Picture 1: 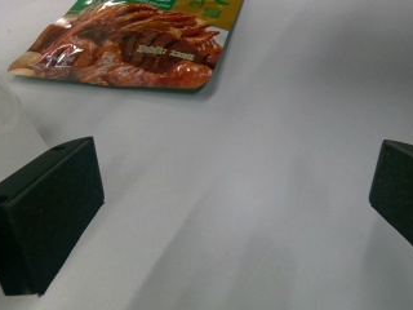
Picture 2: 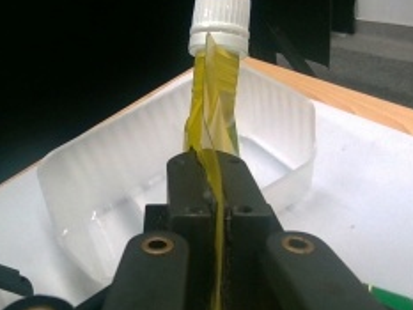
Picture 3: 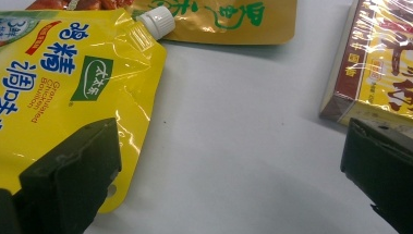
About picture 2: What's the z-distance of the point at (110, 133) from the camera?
15.2 in.

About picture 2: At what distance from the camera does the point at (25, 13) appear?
44.1 in.

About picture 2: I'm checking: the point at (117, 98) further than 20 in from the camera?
Yes.

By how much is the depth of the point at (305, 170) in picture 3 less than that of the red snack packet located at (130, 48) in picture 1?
3.2 in.

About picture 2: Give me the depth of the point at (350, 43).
73.4 in.

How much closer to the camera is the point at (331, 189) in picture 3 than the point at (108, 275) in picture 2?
8.9 in.

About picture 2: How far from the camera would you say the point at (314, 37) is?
57.2 in.

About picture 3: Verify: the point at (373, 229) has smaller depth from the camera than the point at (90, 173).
No.

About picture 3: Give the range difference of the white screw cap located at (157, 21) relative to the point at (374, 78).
1.8 in.

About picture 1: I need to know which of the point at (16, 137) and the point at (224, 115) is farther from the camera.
The point at (224, 115).

